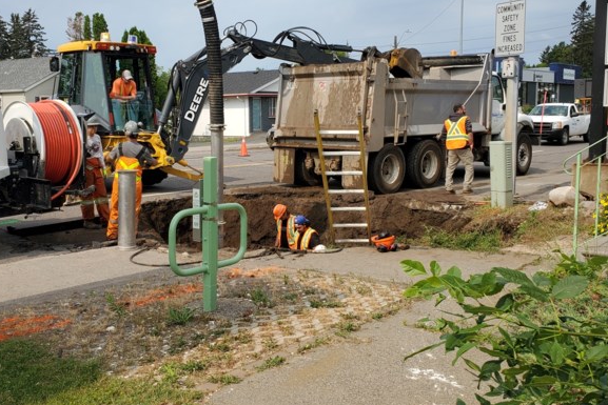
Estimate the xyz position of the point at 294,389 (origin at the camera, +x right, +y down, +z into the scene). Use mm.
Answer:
(-63, 1167, 4504)

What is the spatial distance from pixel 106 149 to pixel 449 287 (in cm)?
1175

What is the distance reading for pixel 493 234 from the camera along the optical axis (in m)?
10.0

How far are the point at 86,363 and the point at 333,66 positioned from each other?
946 centimetres

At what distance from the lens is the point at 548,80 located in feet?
182

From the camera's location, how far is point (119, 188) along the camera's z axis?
8.99 m

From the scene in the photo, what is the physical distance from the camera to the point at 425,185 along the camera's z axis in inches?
576

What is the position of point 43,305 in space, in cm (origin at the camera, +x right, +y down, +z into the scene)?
(-236, 94, 634)

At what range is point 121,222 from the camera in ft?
29.0

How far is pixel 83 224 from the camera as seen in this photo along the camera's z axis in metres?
11.0

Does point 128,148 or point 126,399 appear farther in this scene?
point 128,148

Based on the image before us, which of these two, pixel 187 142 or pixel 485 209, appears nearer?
pixel 485 209

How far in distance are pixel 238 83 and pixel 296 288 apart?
156 ft

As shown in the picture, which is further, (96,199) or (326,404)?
(96,199)

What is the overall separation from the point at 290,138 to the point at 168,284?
7.24 m

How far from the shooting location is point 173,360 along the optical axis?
16.4 ft

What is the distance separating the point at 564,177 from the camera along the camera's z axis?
53.6 feet

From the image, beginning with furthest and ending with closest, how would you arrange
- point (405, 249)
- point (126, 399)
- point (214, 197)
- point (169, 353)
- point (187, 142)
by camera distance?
point (187, 142), point (405, 249), point (214, 197), point (169, 353), point (126, 399)

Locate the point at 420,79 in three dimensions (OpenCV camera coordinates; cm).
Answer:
(233, -247, 1431)

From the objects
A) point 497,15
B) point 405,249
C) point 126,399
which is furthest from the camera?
point 497,15

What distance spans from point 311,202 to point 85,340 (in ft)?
24.3

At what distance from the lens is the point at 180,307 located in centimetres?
612

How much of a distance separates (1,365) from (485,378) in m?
3.70
